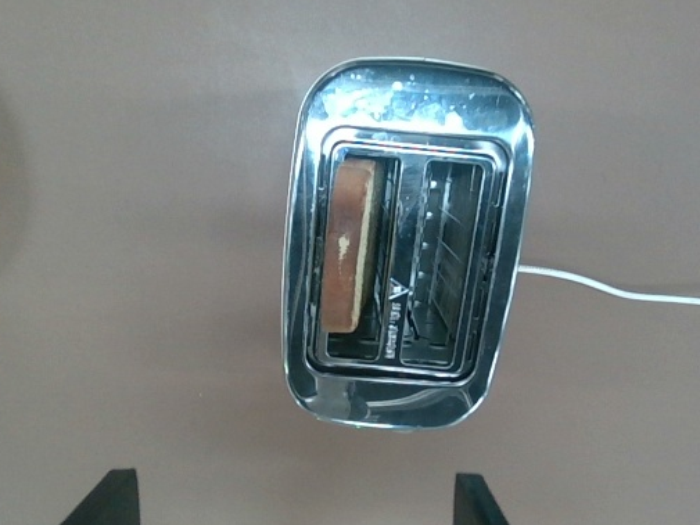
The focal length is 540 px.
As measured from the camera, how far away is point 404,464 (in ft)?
1.949

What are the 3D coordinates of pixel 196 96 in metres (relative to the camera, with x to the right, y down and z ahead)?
(-0.145, -0.156, 0.508)

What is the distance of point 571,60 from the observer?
0.504 m

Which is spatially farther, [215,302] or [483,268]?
[215,302]

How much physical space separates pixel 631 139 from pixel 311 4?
1.065 feet

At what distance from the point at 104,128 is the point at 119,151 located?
2.5cm

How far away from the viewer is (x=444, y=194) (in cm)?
35.9

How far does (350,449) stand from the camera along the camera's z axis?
23.21 inches

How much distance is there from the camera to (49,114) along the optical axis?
0.510 m

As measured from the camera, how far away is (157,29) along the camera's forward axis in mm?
495

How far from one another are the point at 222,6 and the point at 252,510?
1.748 feet

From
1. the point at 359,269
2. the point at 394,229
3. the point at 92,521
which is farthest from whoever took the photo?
the point at 394,229

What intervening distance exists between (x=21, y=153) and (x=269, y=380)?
33.5 cm

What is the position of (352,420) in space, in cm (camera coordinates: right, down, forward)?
(0.2, 11.4, 38.0)

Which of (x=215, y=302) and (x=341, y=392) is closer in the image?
(x=341, y=392)

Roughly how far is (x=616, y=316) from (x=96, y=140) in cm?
55.0

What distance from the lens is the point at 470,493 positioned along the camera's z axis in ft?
0.432

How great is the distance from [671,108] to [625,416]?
0.320 meters

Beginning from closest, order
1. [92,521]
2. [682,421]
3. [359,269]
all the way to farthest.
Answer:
[92,521] → [359,269] → [682,421]

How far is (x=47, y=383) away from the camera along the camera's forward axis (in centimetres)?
56.9

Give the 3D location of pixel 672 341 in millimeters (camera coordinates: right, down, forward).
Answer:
(340, 84, 564)

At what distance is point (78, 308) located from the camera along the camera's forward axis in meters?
0.551

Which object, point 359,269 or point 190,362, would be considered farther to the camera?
point 190,362
